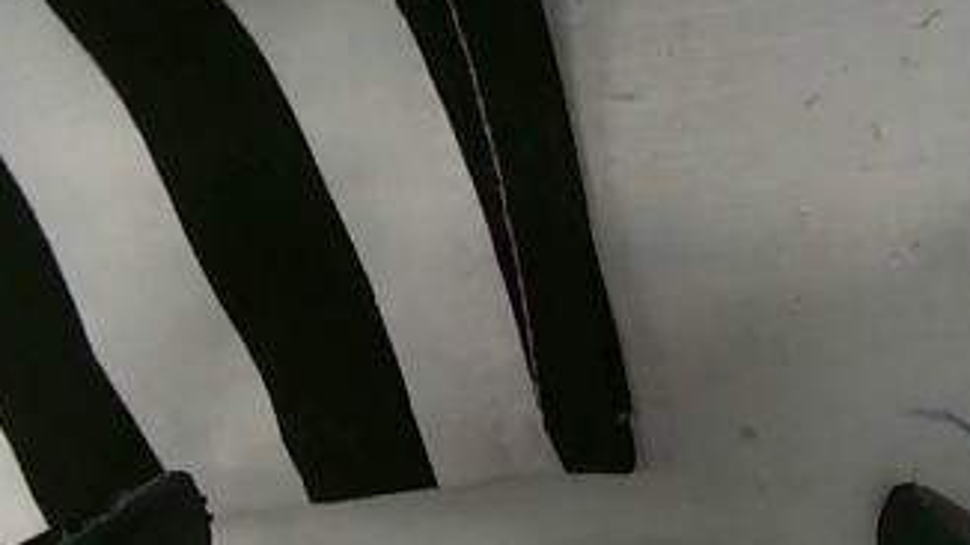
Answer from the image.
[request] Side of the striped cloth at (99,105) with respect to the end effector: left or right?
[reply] Hmm, left.
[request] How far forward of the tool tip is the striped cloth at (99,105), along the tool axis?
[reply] Around 0.037m forward.
